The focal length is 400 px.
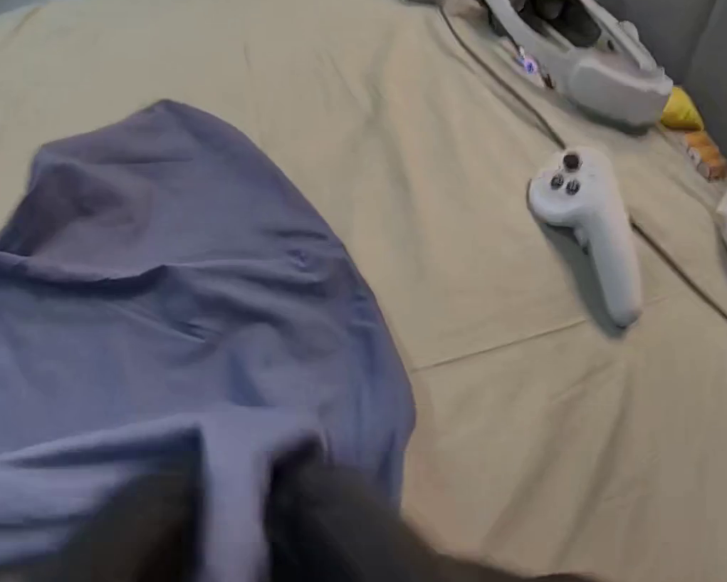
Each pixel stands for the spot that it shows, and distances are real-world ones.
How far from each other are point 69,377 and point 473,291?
0.231 m

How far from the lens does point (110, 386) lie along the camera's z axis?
0.172 meters

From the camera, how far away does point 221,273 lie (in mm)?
206

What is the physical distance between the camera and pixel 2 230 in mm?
184

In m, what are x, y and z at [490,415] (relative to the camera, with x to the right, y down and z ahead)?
(0.068, 0.063, 0.202)

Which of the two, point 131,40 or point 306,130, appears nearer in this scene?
point 306,130

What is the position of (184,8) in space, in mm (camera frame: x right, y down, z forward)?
(-212, -376, 407)

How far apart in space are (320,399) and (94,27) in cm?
54.6

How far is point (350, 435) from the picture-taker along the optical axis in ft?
0.592

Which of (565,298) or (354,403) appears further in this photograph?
(565,298)

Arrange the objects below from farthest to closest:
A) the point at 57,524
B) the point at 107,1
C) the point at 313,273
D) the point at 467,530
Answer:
the point at 107,1, the point at 313,273, the point at 467,530, the point at 57,524

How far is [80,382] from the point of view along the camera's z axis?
169 mm

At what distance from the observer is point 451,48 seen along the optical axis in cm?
40.0

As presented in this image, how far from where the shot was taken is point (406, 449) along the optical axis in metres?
0.186

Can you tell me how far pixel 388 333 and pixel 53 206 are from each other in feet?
0.716

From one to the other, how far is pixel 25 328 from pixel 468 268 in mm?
267

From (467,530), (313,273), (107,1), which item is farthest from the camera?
(107,1)

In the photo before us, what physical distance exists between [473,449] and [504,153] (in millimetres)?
228

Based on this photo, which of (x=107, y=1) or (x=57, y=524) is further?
(x=107, y=1)

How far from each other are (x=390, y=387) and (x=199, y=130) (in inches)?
8.51

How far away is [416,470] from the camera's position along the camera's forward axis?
182mm

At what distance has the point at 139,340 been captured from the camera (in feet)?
0.610

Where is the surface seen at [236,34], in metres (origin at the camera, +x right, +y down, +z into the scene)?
(-0.124, -0.282, 0.368)
